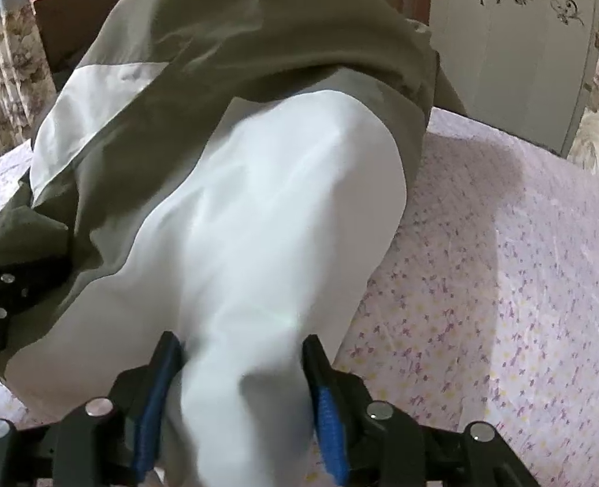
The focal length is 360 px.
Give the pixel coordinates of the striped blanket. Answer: striped blanket not visible
How much more depth does point (393,270) have than point (206,466)? Answer: 0.146 meters
Point to the bedsheet. Answer: (525,274)
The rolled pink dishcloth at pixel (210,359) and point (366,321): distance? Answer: can't see any rolled pink dishcloth
